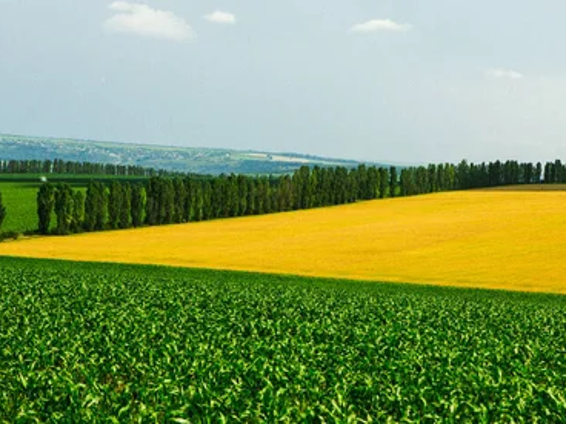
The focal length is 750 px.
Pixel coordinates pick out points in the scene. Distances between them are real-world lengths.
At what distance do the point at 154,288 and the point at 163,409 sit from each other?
2382cm

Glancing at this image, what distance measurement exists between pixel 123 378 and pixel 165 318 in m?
8.16

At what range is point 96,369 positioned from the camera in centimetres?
1559

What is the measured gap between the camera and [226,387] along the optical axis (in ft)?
44.1

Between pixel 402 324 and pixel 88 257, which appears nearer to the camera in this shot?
pixel 402 324

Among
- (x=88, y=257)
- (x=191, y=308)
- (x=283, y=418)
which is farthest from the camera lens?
(x=88, y=257)

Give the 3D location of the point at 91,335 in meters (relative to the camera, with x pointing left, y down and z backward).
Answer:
(4.89, 3.18, -19.47)

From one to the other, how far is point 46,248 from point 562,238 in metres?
47.1

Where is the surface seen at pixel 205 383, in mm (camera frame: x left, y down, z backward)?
(1352, 2999, -13159)

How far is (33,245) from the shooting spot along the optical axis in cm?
7236

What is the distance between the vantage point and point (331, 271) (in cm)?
5604

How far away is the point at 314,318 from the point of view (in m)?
26.5

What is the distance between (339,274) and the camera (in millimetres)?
55006

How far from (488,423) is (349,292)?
28.1m

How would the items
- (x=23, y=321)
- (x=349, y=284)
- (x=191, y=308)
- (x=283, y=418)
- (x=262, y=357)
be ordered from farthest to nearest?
(x=349, y=284) → (x=191, y=308) → (x=23, y=321) → (x=262, y=357) → (x=283, y=418)

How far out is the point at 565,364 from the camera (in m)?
18.8

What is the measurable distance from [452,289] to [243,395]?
3517 cm

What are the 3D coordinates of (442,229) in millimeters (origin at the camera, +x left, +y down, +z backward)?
(-16595, 1849, -77019)

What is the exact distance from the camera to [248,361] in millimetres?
16811

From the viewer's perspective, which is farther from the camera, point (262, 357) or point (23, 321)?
point (23, 321)

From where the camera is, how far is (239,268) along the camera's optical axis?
57459mm

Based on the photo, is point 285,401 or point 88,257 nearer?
point 285,401

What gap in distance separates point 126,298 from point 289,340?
12227 mm
